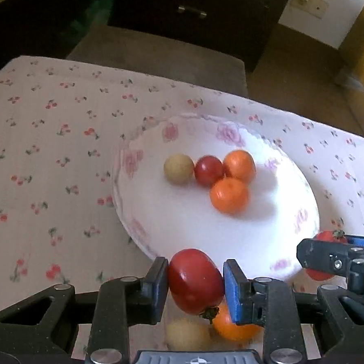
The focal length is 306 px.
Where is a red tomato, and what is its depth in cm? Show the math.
Pixel: (195, 279)
Opposite edges: (180, 250), (208, 309)
Apparent size = √((208 - 180)² + (309 - 250)²) = 65 px
Physical size ≈ 3.2 cm
Depth = focal length × physical size / apparent size = 306 × 3.2 / 65 = 15.1 cm
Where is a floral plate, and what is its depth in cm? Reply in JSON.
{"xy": [133, 168], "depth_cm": 25.5}
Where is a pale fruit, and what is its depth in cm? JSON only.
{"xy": [186, 332], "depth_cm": 18.4}
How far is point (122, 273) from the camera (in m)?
0.22
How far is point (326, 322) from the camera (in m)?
0.09
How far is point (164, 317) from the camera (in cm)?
20.7
